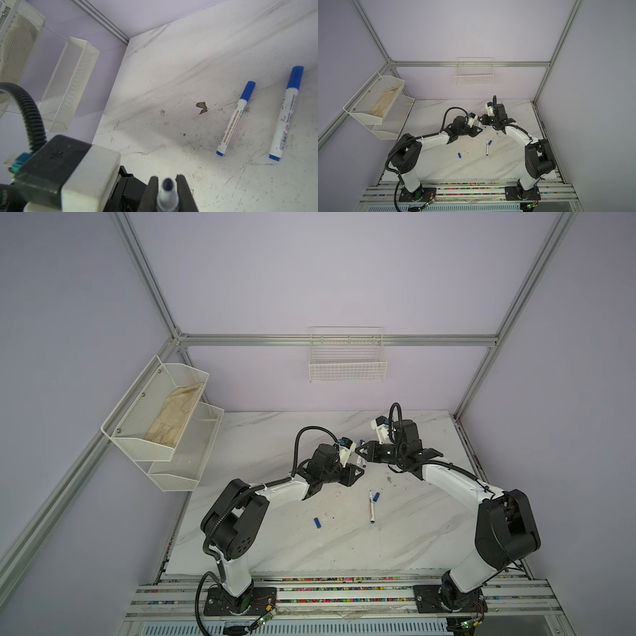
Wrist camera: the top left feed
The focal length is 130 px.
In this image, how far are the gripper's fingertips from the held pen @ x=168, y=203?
about 29 mm
